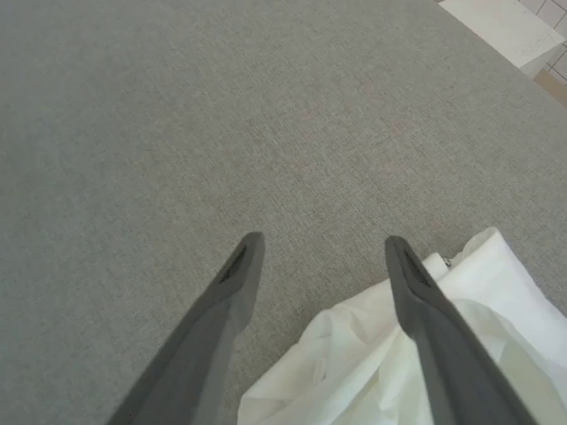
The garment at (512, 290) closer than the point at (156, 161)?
Yes.

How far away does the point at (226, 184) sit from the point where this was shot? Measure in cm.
20.6

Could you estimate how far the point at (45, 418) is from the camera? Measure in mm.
167

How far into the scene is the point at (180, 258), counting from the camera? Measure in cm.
18.9

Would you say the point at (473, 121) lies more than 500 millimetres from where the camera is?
No.

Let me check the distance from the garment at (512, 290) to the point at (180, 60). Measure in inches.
11.0

